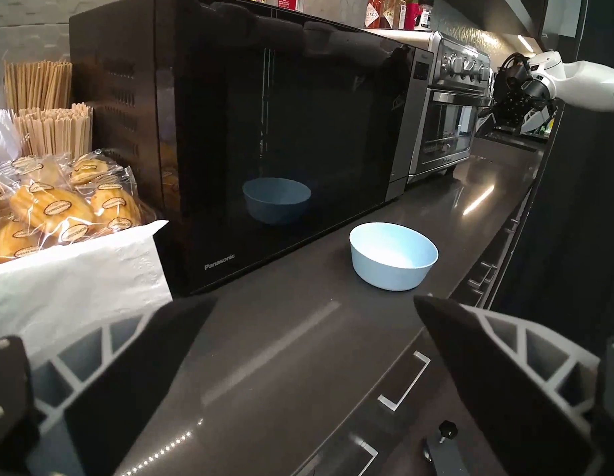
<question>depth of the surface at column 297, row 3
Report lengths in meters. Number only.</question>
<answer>0.58</answer>
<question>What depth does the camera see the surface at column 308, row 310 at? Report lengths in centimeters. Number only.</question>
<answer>37</answer>
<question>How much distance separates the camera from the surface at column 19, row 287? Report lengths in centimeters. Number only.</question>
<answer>20</answer>
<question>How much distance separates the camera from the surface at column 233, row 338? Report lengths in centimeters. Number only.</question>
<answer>32</answer>
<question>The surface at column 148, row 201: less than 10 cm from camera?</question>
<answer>No</answer>
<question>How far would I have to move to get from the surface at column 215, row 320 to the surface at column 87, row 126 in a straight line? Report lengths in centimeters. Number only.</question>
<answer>30</answer>
